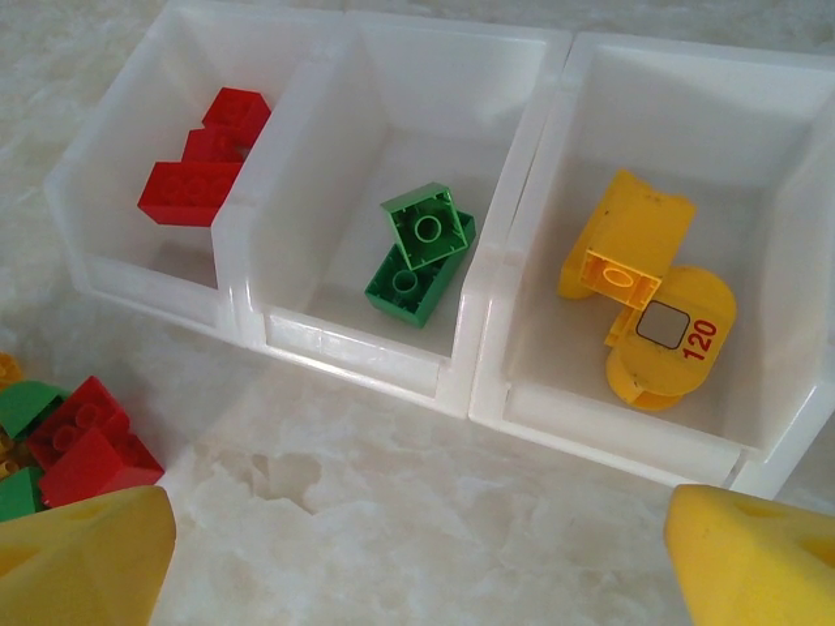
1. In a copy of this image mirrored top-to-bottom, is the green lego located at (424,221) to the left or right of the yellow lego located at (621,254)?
left
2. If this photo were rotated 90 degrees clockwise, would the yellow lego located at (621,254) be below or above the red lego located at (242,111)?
below
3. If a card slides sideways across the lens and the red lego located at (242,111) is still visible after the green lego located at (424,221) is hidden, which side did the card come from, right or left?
right
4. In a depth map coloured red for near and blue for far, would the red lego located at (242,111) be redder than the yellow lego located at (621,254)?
no
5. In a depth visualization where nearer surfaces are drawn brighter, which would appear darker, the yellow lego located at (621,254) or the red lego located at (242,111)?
the red lego
